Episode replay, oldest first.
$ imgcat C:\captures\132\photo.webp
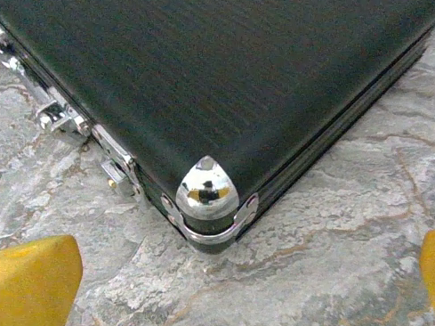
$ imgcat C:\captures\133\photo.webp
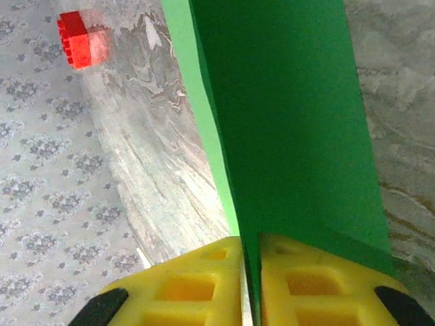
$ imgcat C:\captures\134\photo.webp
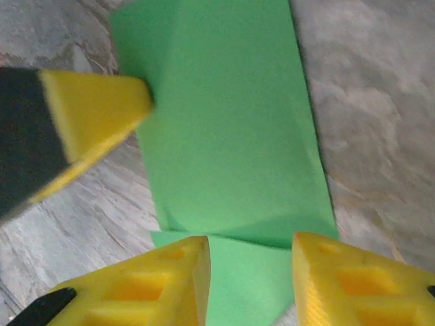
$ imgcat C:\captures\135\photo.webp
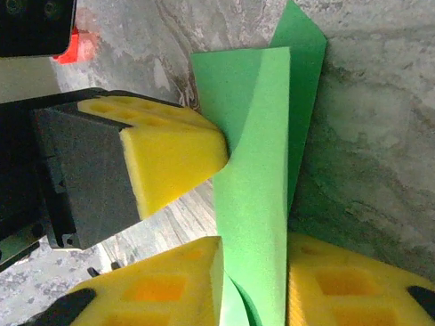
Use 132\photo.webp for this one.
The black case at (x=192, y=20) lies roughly 110 mm from the fingertips.
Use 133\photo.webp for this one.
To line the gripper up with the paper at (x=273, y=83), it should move 6 mm to the right and 43 mm up.
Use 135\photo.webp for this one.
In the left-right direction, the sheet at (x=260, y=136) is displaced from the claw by 3 mm to the right.
